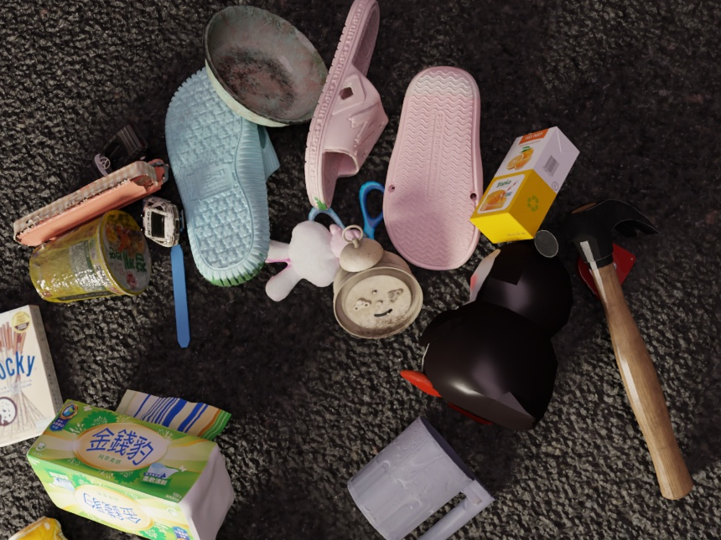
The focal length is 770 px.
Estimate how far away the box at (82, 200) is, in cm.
86.5
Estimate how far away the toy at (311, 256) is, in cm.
85.1
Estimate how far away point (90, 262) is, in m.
0.816
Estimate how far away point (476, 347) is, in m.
0.695
